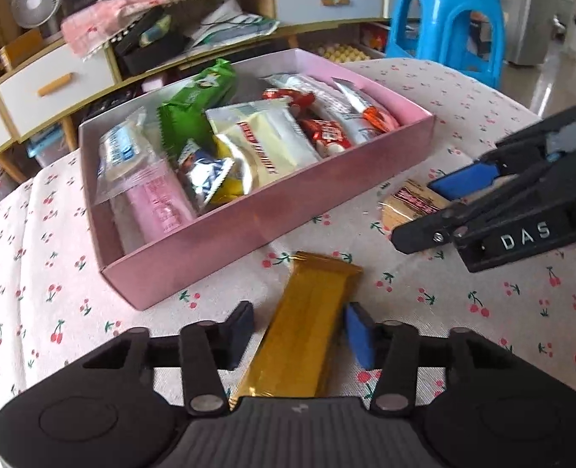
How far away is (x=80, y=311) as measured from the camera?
16.9 centimetres

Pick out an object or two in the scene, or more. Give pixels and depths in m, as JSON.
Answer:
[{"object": "blue plastic stool", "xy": [444, 26], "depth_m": 0.689}, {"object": "gold-wrapped bar", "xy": [301, 330], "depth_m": 0.139}, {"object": "pink box", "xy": [268, 221], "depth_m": 0.182}, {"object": "maroon label", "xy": [416, 204], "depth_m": 0.185}]

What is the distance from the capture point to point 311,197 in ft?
0.624

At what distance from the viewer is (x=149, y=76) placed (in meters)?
0.839

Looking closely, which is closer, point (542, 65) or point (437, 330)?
point (437, 330)

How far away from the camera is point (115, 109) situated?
249mm

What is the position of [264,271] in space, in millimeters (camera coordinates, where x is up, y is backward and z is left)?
(-22, -183, 14)

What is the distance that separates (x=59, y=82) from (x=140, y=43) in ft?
0.878

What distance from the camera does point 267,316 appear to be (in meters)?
0.164

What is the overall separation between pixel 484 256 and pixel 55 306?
0.254 m

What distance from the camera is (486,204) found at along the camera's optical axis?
114 mm

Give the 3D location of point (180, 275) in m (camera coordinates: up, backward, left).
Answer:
(-0.023, -0.167, 0.060)

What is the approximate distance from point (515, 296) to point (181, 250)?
0.201 metres

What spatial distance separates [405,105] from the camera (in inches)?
9.23

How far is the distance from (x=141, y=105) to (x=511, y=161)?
0.311 meters

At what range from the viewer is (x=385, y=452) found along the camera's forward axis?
1.78 inches

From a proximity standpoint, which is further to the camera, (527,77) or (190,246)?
(527,77)

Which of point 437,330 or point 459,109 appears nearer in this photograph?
point 437,330
